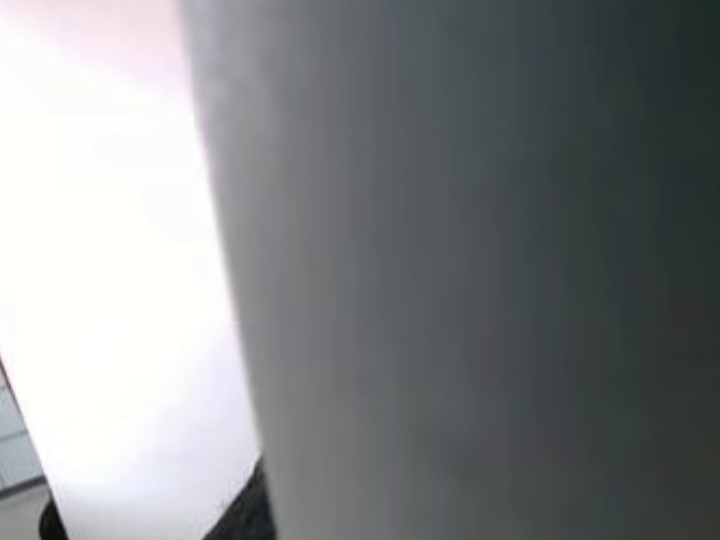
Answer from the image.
[request] How far away from the viewer does the spot at x=410, y=440 sit in centimeters? A rough figure will do.
[reply] 6 cm.
[request] Calculate the distance from the spot at x=425, y=268 to the spot at x=333, y=486. Report lengths in centimeters. A rough figure will do.
[reply] 2 cm.
[request] what depth is the spot at x=540, y=340 at
Report lengths in centimeters. A rough figure will do.
[reply] 5 cm.
[request] What's the depth of the spot at x=333, y=486 in this frame in centimeters? A rough figure will do.
[reply] 6 cm.
[request] Find the distance between the spot at x=618, y=323 and the camera. Report lengths in centimeters. A rough figure will do.
[reply] 5 cm.
[request] camera to the spot at x=549, y=375 distance pls
Report lengths in centimeters. A rough figure will do.
[reply] 5 cm.
[request] Is the spot at x=425, y=268 less than 12 cm away from where the picture was taken?
[reply] Yes.
